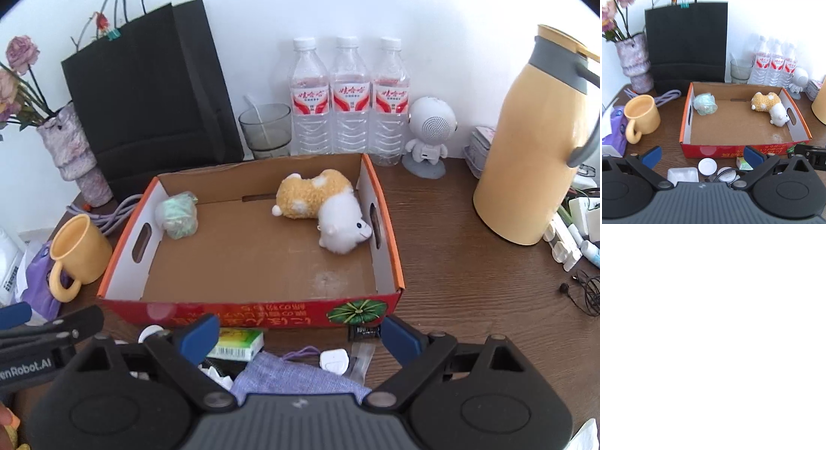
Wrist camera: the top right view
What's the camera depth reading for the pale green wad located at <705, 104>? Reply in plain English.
The image puts the pale green wad located at <705, 104> at a depth of 0.363 meters.
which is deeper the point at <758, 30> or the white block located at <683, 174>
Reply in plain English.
Comparing the point at <758, 30> with the white block located at <683, 174>, the object at greater depth is the point at <758, 30>.
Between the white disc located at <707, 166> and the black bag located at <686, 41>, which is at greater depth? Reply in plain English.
Between the black bag located at <686, 41> and the white disc located at <707, 166>, the one that lies farther from the camera is the black bag.
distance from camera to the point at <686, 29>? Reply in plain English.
From the lens, the point at <686, 29> is about 0.314 meters away.
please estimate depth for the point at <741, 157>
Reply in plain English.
The camera sees the point at <741, 157> at a depth of 0.290 meters.
